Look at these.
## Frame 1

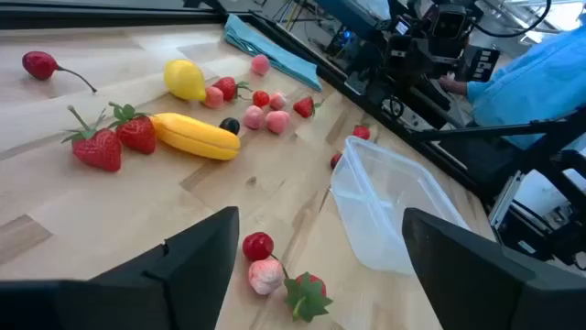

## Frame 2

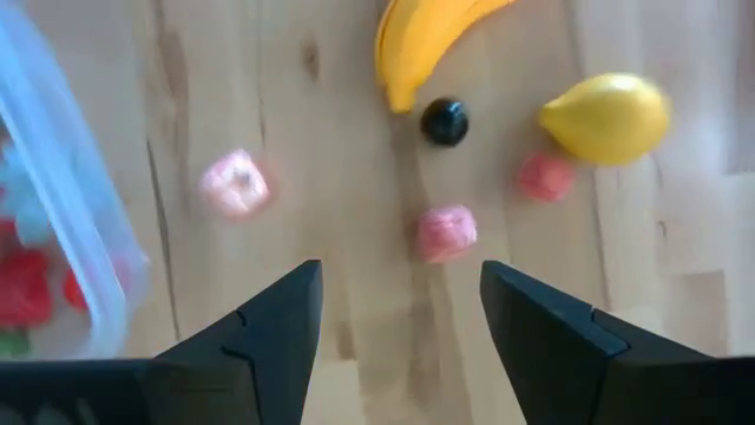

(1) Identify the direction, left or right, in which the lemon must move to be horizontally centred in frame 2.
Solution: left
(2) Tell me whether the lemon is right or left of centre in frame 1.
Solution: left
